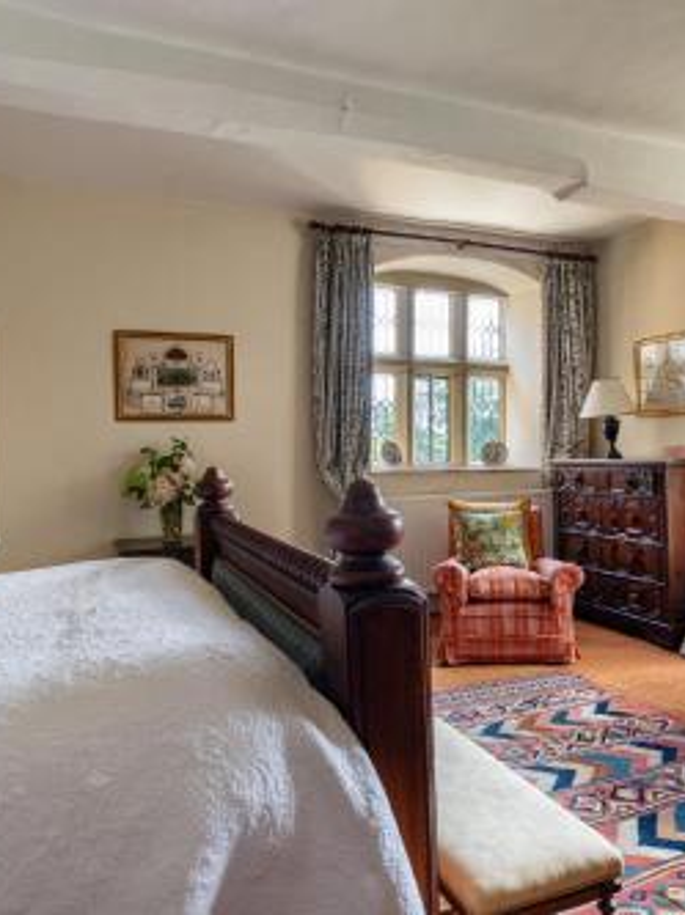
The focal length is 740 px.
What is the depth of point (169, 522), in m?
4.22
